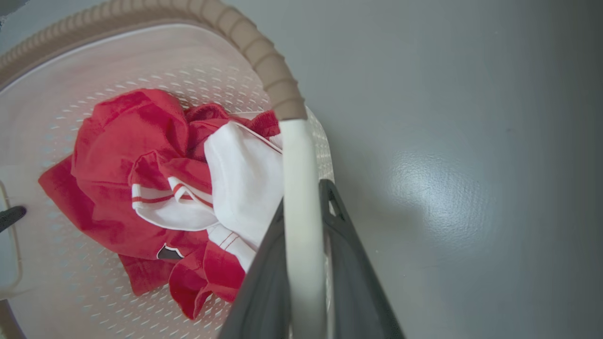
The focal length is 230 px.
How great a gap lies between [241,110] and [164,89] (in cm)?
6.0

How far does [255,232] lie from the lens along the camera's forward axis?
0.506 feet

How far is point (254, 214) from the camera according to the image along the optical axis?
155 mm

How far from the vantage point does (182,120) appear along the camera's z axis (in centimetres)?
17.8

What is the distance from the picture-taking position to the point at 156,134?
173 millimetres

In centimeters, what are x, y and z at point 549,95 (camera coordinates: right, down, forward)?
(19.6, -5.9, 17.3)

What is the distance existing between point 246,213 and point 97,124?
14.9 cm

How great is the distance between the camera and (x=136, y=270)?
21.0 centimetres

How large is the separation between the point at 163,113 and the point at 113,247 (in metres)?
0.128

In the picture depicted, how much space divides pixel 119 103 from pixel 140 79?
33mm

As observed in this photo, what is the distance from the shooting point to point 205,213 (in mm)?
171

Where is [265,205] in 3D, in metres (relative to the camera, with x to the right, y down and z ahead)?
(-0.024, 0.025, 0.157)

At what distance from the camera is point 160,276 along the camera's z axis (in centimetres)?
20.9

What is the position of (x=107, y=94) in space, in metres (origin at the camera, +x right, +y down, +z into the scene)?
(-0.150, -0.058, 0.172)

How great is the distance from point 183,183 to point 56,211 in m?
0.151

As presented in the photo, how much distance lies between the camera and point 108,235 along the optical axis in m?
0.197

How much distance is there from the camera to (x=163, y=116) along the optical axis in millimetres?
176

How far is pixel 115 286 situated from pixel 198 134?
172mm
